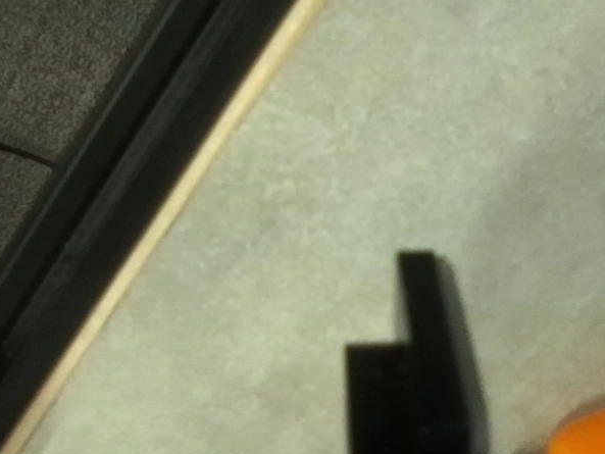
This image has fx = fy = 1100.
### What's the range from the camera to the spot at <246, 292>? Reply in plain English.
The spot at <246, 292> appears at a camera distance of 26 centimeters.

### Of the spot at <521, 435> and the spot at <510, 84>, which is a longer way from the camera? Reply in plain English.
Looking at the spot at <521, 435> and the spot at <510, 84>, the one further back is the spot at <521, 435>.

### please estimate depth for the spot at <602, 238>
Reply in plain English.
The distance from the camera to the spot at <602, 238> is 27 centimeters.

### The spot at <523, 273> — depth? Reply in plain English.
Relative to the camera, the spot at <523, 273> sits at a depth of 27 centimeters.

### Please determine how far apart the spot at <523, 273> and the spot at <40, 256> are. Reply in plain English.
Going straight from the spot at <523, 273> to the spot at <40, 256> covers 12 centimeters.

### Please determine how far apart the spot at <246, 292> and the spot at <510, 84> are. Reply in plain English.
The straight-line distance between the spot at <246, 292> and the spot at <510, 84> is 8 centimeters.

